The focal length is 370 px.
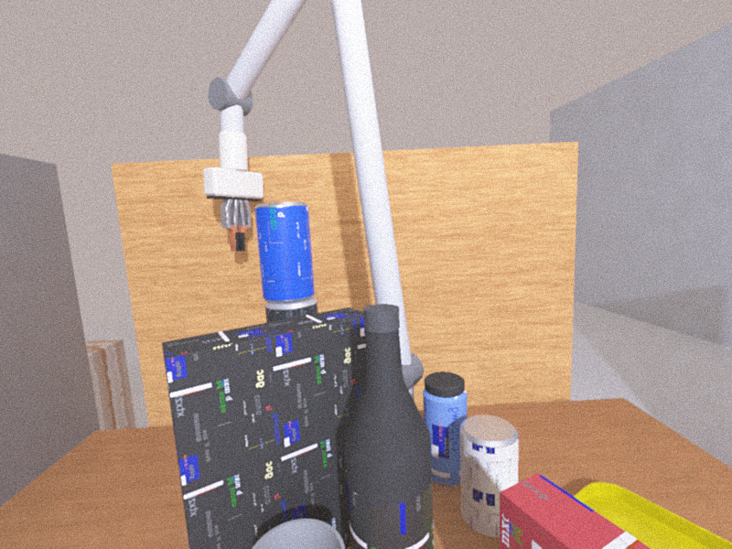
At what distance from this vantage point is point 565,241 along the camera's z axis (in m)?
0.881

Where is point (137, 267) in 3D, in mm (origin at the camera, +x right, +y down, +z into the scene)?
(-538, -16, 860)

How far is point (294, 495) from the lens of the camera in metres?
0.380

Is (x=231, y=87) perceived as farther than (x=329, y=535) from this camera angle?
Yes

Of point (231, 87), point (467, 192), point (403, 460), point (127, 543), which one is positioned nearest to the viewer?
point (403, 460)

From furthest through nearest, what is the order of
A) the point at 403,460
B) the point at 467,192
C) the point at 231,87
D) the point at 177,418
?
the point at 467,192
the point at 231,87
the point at 177,418
the point at 403,460

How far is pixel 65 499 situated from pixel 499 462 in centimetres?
60.5

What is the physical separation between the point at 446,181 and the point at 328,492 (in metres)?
0.682

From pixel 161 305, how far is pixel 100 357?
0.439 meters

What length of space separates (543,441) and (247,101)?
831mm

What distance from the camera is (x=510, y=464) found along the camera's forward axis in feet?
1.353

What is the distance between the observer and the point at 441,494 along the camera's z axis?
1.636ft

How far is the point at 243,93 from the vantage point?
714 millimetres

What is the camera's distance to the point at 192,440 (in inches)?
12.66

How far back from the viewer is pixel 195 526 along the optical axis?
330 millimetres

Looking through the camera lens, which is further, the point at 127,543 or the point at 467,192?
the point at 467,192

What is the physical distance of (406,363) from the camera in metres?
0.583

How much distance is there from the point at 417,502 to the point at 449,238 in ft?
2.150

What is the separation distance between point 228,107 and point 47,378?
0.573 meters

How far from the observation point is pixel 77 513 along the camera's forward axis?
498 mm

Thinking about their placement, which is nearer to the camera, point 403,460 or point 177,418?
point 403,460

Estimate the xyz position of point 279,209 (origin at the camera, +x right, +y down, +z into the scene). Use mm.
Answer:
(-101, -76, 428)

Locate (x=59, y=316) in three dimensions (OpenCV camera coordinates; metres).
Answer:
(-0.535, 0.073, 0.637)
